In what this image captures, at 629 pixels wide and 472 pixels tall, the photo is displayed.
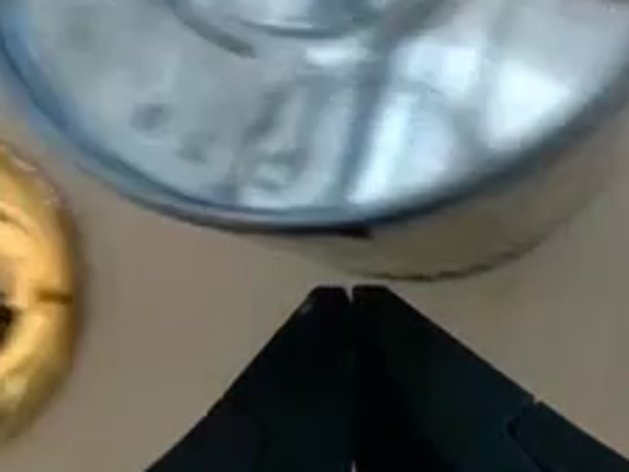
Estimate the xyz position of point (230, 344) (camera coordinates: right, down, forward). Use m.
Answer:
(-0.016, 0.020, 0.169)

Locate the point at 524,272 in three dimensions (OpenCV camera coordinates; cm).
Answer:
(6.8, 1.1, 30.1)

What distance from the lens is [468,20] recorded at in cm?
11.8

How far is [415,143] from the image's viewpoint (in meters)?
0.116

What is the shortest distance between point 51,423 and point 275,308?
50 mm

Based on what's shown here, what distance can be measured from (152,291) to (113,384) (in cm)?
1.9

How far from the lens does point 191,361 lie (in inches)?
6.72

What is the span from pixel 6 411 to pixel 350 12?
0.340 feet

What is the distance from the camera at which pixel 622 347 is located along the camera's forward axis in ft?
0.963

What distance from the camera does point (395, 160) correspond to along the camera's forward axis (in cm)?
11.6

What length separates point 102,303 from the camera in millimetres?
175

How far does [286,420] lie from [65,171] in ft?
0.398

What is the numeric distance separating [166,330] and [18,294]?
0.095 ft

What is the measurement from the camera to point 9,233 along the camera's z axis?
172 mm

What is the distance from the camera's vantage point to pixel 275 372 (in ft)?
0.266

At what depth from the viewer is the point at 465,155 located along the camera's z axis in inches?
4.53

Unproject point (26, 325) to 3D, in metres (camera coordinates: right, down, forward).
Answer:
(-0.055, 0.017, 0.170)
